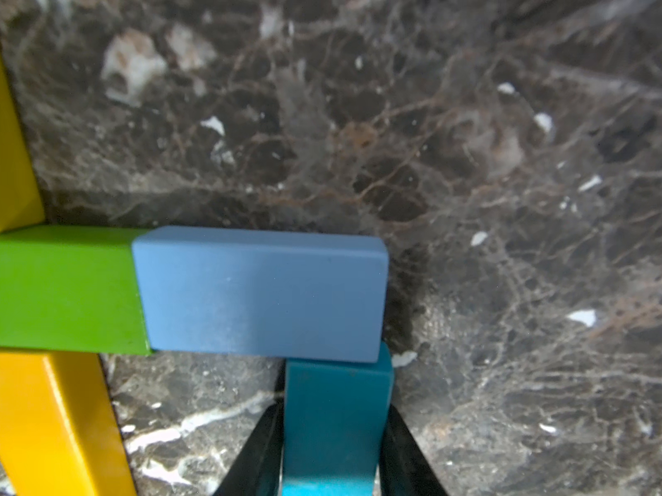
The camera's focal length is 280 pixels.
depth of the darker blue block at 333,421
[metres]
0.077 m or so.
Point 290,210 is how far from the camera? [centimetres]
7.6 cm from the camera.
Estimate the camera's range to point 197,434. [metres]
It's roughly 0.101 m from the lens.
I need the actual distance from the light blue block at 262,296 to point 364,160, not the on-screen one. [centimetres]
~4.1 cm
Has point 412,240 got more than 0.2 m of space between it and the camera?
no
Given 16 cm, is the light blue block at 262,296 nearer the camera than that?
yes
